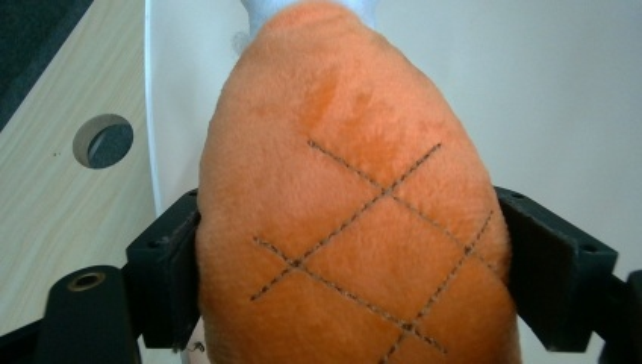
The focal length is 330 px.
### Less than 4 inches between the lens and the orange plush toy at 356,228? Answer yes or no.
Yes.

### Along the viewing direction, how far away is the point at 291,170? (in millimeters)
It's roughly 66 millimeters from the lens.

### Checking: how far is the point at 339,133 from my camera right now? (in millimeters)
It's 67 millimeters away.

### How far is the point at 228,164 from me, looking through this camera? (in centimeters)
Maybe 7.1 centimeters.

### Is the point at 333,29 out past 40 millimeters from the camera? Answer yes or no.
Yes.

